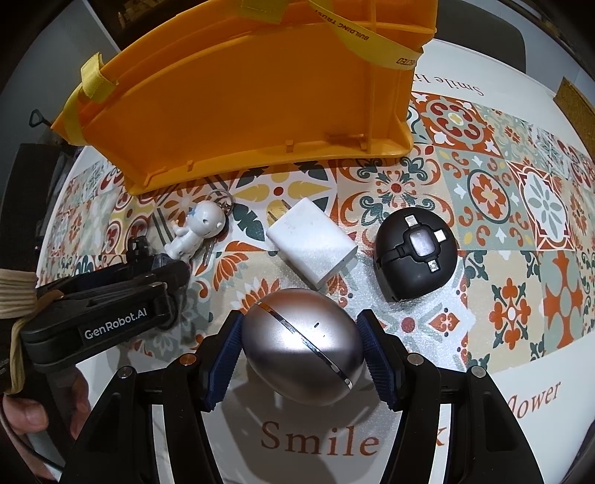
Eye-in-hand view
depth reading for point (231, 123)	14.3cm.
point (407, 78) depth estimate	11.2cm.
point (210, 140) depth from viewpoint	15.9cm.
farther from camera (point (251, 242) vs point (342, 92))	Point (251, 242).
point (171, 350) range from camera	15.2cm.
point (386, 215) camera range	15.5cm.
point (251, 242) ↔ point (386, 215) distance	10.0cm.
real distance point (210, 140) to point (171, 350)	17.2cm.
